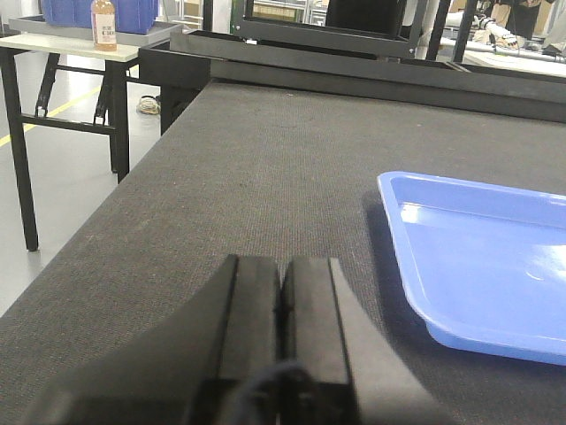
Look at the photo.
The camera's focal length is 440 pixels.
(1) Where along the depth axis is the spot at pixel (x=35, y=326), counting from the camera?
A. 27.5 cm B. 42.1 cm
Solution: A. 27.5 cm
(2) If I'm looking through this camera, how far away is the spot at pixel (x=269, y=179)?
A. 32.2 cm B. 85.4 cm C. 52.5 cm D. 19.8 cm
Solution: C. 52.5 cm
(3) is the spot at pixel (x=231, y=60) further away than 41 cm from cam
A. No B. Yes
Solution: B. Yes
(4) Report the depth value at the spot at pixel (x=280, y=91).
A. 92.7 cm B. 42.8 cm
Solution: A. 92.7 cm
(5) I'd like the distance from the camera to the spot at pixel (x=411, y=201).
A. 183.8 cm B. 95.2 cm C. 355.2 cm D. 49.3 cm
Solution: D. 49.3 cm
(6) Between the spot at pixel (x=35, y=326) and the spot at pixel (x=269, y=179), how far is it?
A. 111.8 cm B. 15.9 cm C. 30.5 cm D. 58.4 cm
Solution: C. 30.5 cm
